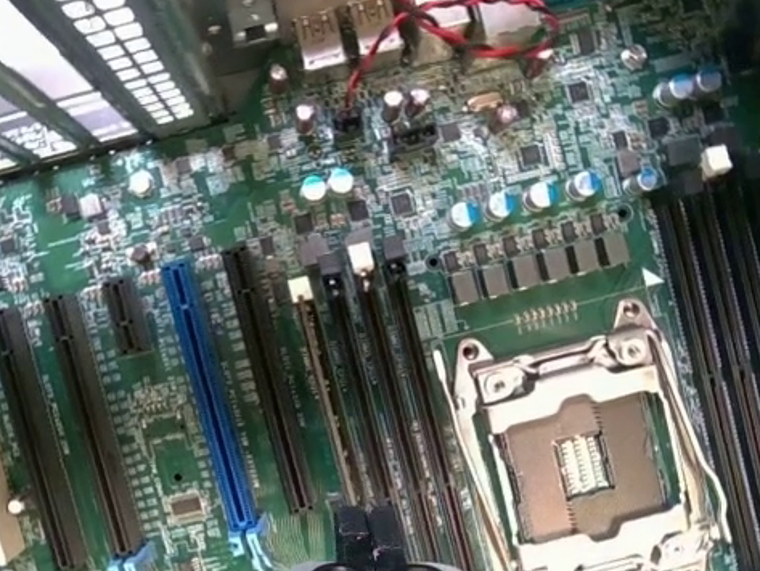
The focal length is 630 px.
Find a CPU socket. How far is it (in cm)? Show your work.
Location: (584, 459)
Edges: (477, 490), (693, 432)
Apparent span = √((693 − 477)² + (490 − 432)²) = 224 px
Physical span ≈ 7.7 cm
Distance from the camera = focal length × physical span ÷ apparent span = 630 × 7.7 ÷ 224 = 21.7 cm
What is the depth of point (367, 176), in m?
0.212
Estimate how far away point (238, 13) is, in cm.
18.3
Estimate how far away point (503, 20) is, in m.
0.181
